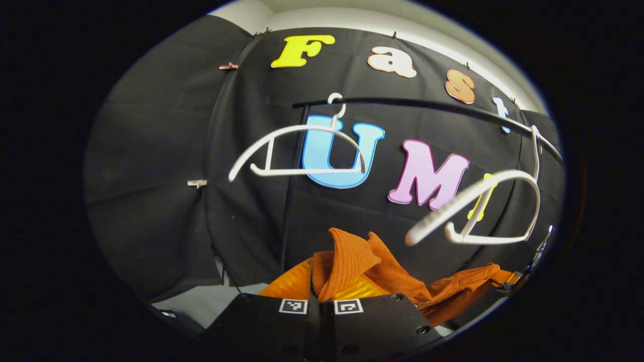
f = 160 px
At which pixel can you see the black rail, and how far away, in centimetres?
(427, 105), 18.0 cm
